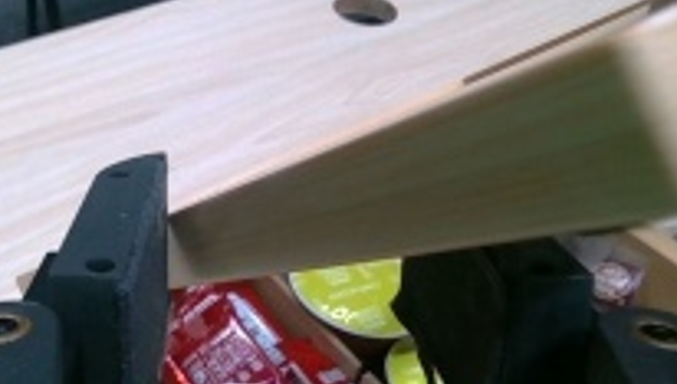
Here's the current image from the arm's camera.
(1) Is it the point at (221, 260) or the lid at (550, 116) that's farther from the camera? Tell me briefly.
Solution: The point at (221, 260) is the farther one.
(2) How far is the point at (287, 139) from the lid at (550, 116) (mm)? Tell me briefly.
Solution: My estimate is 383 mm.
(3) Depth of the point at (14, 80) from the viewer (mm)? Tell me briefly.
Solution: Maybe 434 mm.
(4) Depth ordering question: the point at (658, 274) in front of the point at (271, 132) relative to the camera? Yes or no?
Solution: Yes
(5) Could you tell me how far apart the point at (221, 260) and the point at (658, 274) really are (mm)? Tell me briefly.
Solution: roughly 250 mm
